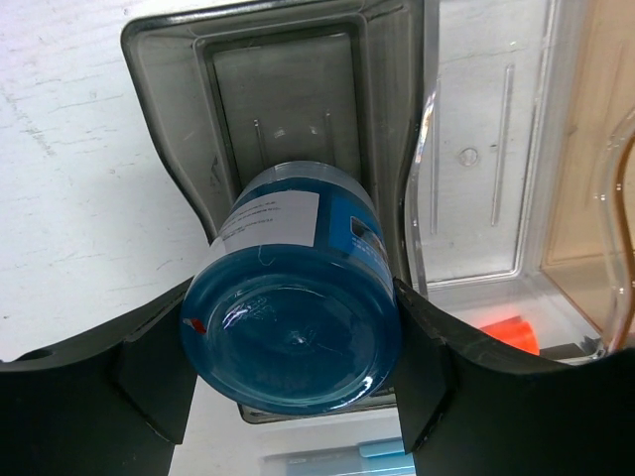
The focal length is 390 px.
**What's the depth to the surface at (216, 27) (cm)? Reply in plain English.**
The depth is 15.2 centimeters.

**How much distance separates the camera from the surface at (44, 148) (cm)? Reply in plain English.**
Roughly 17.5 centimeters.

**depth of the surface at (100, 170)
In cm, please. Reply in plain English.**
It's 18.1 centimeters away.

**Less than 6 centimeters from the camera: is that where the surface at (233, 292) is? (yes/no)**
No.

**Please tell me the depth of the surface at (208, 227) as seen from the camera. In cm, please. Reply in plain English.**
I'd say 15.1 centimeters.

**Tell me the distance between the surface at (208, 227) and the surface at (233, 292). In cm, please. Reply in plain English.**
Roughly 6.0 centimeters.

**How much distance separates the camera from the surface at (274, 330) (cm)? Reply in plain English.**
Roughly 10.0 centimeters from the viewpoint.

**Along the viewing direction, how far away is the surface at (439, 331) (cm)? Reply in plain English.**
Roughly 9.0 centimeters.

